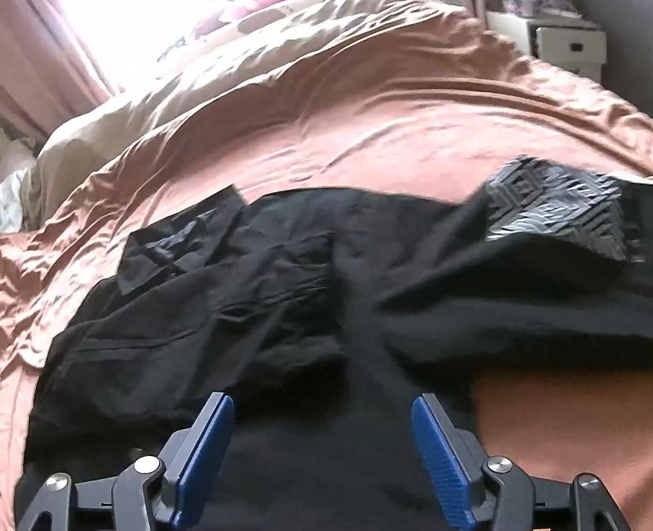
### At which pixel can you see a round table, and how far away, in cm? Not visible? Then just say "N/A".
N/A

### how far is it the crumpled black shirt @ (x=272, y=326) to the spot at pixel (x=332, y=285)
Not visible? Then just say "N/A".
5.1 centimeters.

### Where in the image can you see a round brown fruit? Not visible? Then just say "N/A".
N/A

